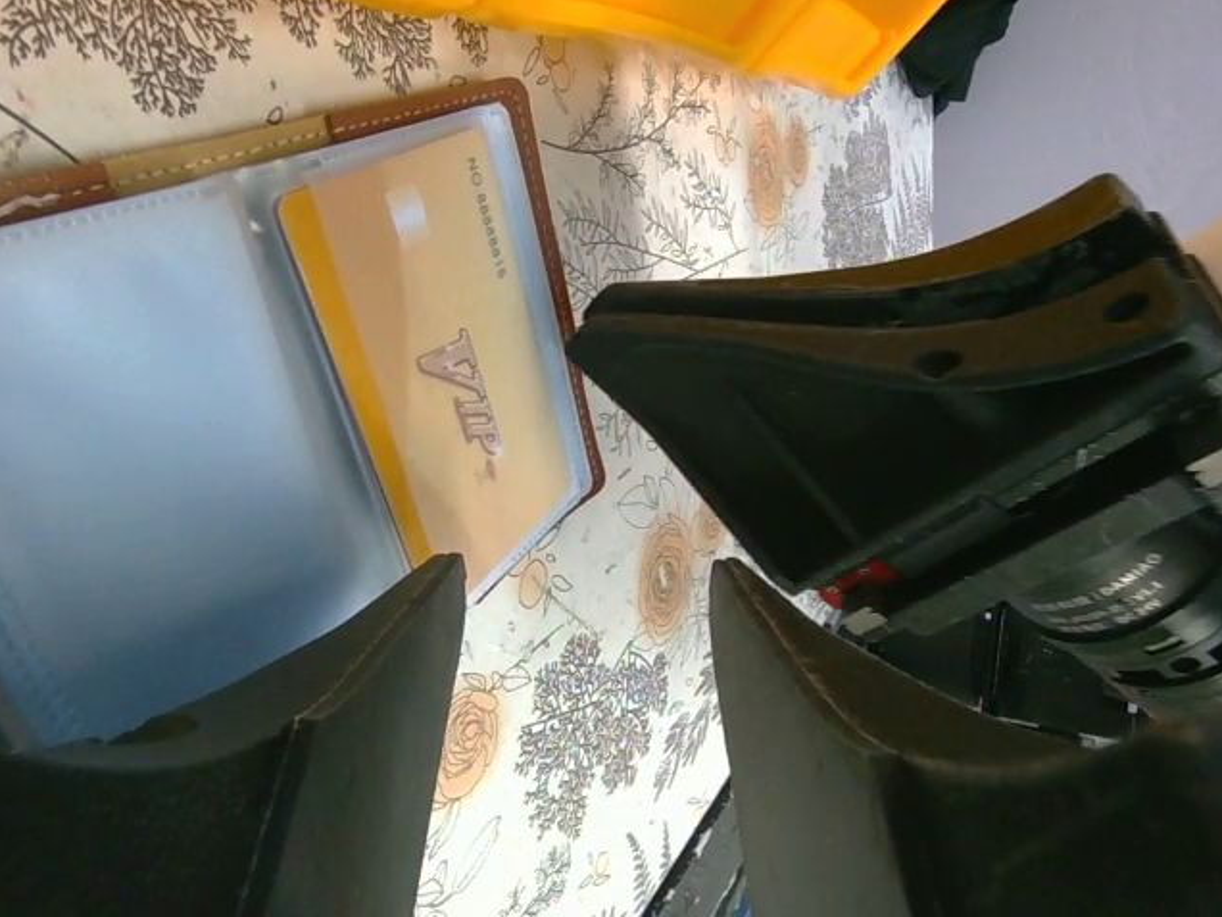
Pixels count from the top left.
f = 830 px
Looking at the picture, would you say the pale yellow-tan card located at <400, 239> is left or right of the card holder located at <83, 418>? right
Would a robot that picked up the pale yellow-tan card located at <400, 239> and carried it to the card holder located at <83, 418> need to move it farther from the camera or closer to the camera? closer
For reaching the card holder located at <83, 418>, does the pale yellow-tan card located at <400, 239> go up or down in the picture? down
